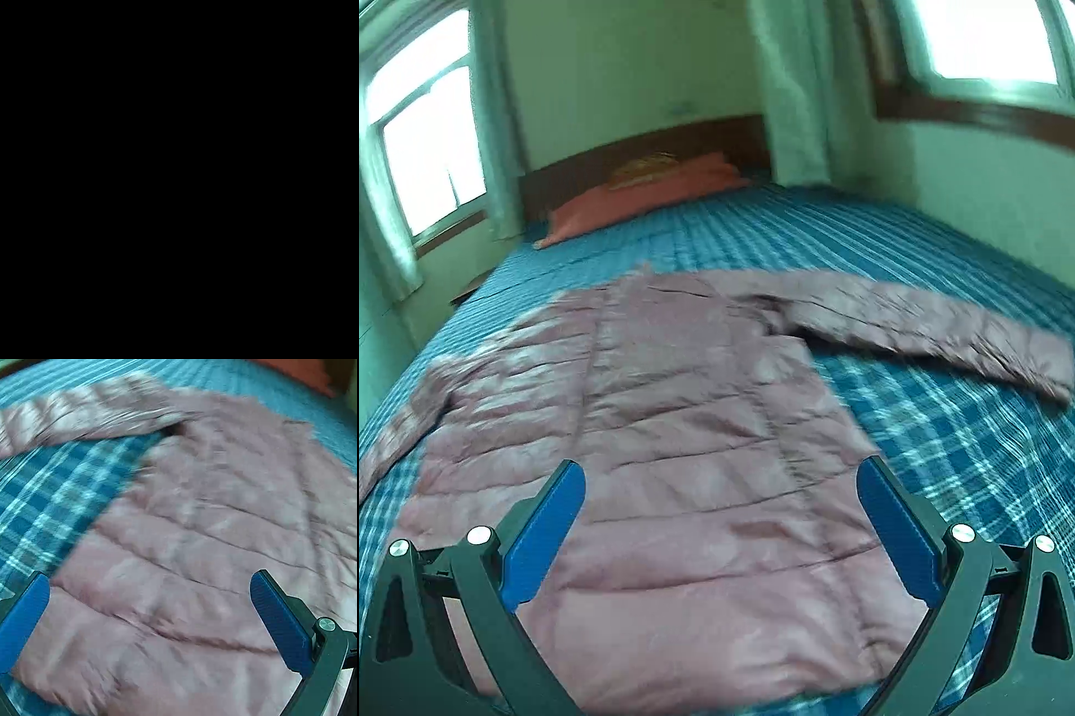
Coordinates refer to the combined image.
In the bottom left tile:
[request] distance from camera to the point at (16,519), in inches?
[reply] 7.8 in
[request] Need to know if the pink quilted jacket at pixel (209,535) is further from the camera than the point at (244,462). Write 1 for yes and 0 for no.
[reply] 0
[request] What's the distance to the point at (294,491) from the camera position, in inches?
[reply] 13.1 in
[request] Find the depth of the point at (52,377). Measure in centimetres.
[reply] 37.8 cm
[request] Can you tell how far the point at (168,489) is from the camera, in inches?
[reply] 10.0 in
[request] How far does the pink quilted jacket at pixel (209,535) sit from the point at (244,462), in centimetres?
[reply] 14.5 cm
